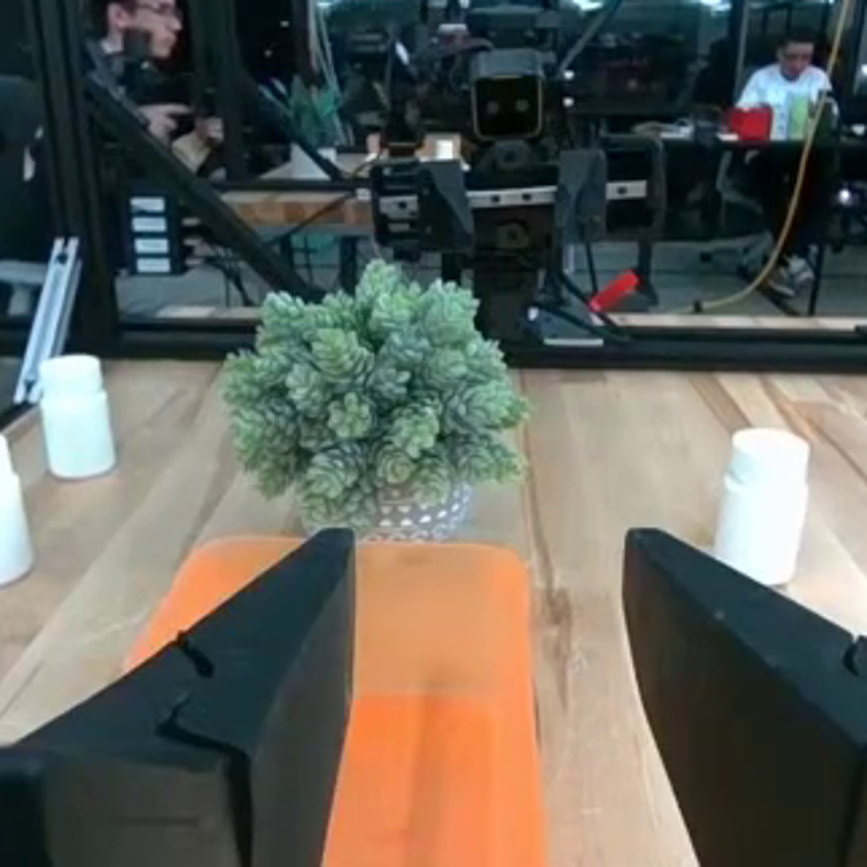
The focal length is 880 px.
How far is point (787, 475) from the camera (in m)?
0.421
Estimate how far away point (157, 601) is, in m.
0.427
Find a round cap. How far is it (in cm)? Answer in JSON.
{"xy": [768, 453], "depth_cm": 42.4}
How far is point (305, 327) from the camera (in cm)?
41.1
